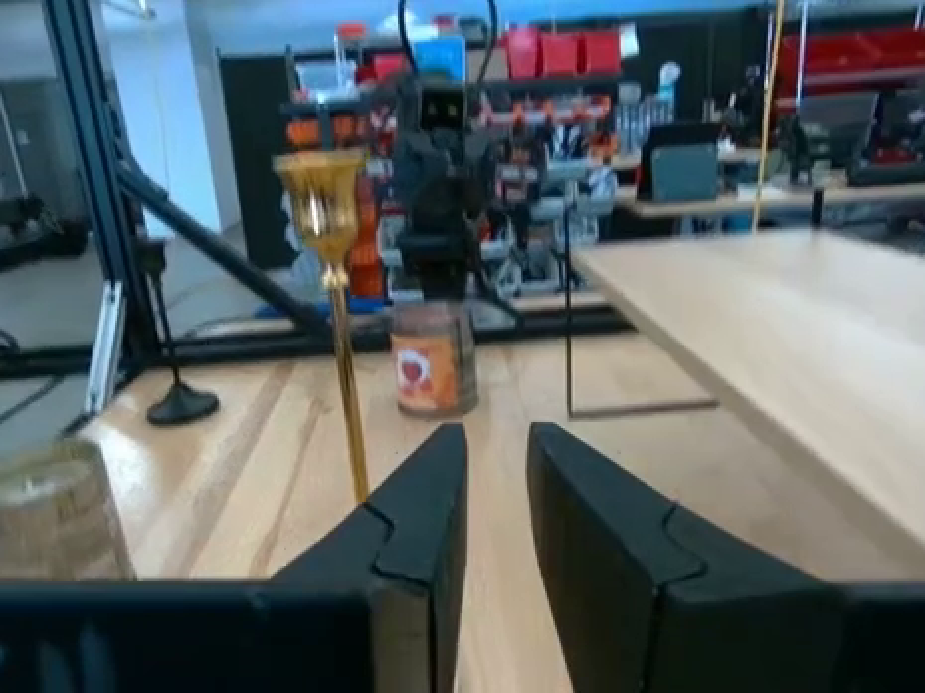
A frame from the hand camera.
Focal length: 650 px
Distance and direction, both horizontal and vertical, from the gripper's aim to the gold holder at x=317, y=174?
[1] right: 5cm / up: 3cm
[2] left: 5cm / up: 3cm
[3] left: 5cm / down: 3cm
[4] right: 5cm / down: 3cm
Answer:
[2]
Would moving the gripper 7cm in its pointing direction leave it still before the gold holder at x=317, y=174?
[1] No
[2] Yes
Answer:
[2]
